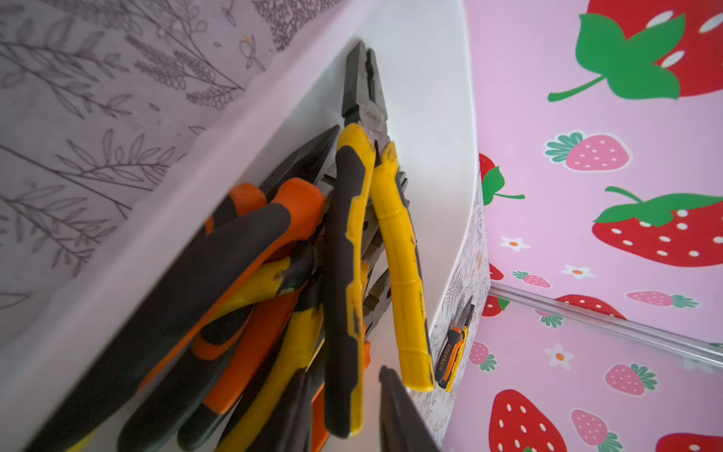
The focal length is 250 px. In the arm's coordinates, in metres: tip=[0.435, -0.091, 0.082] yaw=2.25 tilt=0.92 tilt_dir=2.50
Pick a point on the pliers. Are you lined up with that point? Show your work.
Pliers: at (367, 165)
Spot straight below the gripper: (253, 313)
Gap right in the picture ≈ 0.022 m
Gap up in the picture ≈ 0.072 m
Picture right, in the arm's axes = (cos(yaw), sin(yaw)) = (cos(2.25), sin(2.25)) = (-0.628, 0.778)
Picture up, in the arm's axes = (-sin(yaw), cos(yaw)) = (-0.778, -0.628)
Move = gap right · picture right + gap up · picture up = 0.022 · (-0.628, 0.778) + 0.072 · (-0.778, -0.628) = (-0.070, -0.028) m
Goal = tip + move = (0.435, -0.091) + (-0.070, -0.028) = (0.365, -0.119) m
Distance to move = √((-0.070)² + (-0.028)²) = 0.075 m
Lined up (within 0.02 m)? 0.075 ≥ 0.02, so no
